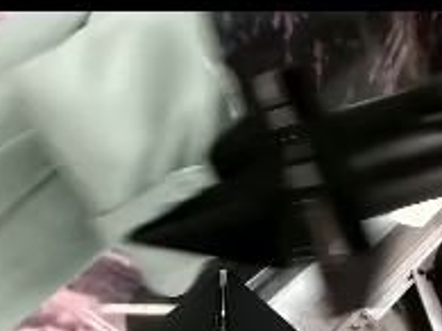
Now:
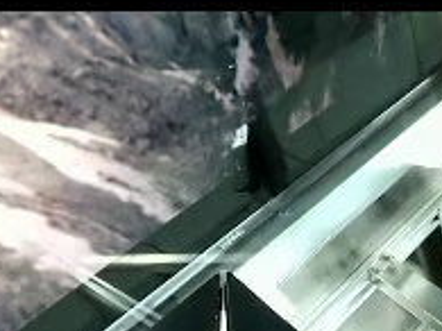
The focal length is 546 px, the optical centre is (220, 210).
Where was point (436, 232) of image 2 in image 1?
[411, 290]
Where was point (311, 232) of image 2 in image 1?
[296, 297]
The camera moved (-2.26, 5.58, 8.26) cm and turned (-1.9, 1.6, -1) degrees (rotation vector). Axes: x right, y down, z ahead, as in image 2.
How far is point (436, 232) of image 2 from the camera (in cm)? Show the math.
Match in image 1: (411, 290)
Lens distortion: small
Corrected for the turn = (411, 290) rotated by (1.9, -1.6, 1) degrees = (392, 274)
Parallax in x = 392 - 436 = -44 px
Pixels from centre = 392 - 220 = 172 px
Depth = (focal length * move right - pixels from centre * move ahead) / parallax = (546 * (-2.26) - 172 * 8.26) / (-44) = (-1233.96 - 1420.72) / (-44) = -2654.68 / (-44) = 60.3 cm
